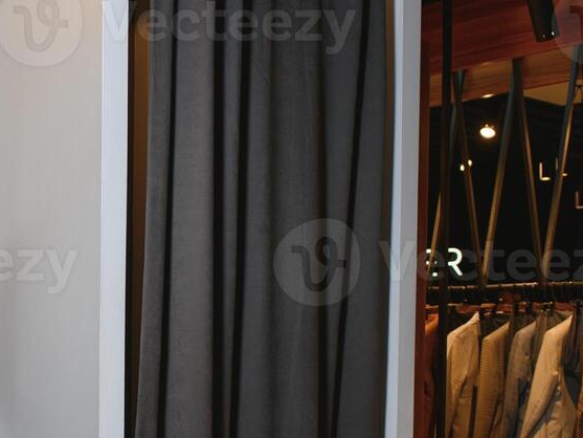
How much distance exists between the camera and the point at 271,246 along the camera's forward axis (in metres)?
3.21

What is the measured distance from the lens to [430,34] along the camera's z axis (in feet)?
19.9

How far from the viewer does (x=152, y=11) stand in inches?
117

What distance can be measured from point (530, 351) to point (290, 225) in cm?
288

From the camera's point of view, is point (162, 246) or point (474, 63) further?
point (474, 63)

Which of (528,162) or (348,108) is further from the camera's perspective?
(528,162)

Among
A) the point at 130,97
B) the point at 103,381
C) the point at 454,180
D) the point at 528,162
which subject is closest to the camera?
the point at 103,381

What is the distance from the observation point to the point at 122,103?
286cm

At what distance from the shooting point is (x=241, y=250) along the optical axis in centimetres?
318

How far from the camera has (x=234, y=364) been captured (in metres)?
3.15

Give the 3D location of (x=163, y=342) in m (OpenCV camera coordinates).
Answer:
(-0.36, 0.35, 2.96)

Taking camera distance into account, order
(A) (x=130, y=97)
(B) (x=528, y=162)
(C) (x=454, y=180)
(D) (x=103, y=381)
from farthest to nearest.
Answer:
(C) (x=454, y=180)
(B) (x=528, y=162)
(A) (x=130, y=97)
(D) (x=103, y=381)

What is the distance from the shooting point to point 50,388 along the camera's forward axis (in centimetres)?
286

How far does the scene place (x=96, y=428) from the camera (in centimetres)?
273

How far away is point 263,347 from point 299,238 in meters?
0.37

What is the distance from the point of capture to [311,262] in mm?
3335

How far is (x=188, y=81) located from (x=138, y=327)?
0.73m

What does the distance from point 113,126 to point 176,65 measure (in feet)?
1.03

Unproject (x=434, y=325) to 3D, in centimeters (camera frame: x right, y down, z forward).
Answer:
(80, 61, 625)

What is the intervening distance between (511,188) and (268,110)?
27.1 feet

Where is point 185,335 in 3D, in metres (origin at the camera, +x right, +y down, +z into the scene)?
(-0.29, 0.33, 2.95)

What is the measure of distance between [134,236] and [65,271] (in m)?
0.43

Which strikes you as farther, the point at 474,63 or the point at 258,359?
the point at 474,63
